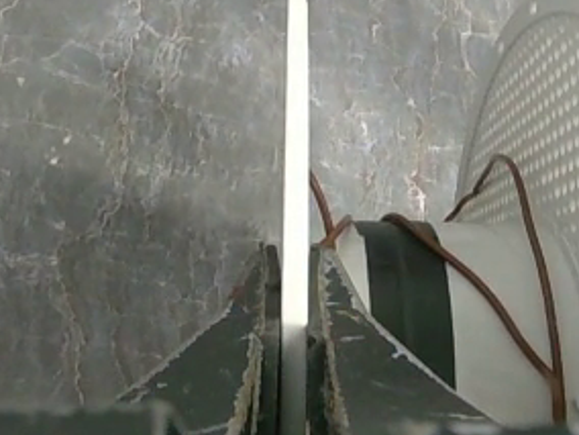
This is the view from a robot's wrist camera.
Checking pixel (17, 47) against pixel (261, 23), the one with less depth is pixel (17, 47).
Of pixel (33, 401) and pixel (245, 15), the one with the larger depth is pixel (245, 15).
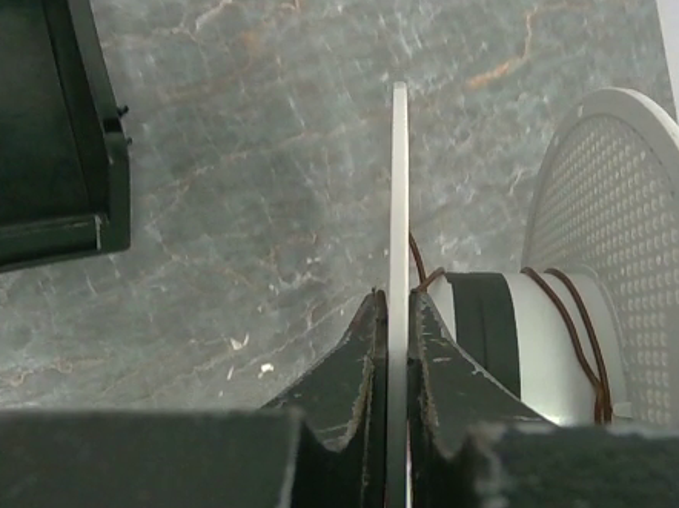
Checking pixel (237, 212) against pixel (673, 344), the one with less depth is pixel (673, 344).
Of pixel (28, 160) and pixel (347, 54), the one with the larger depth is pixel (347, 54).
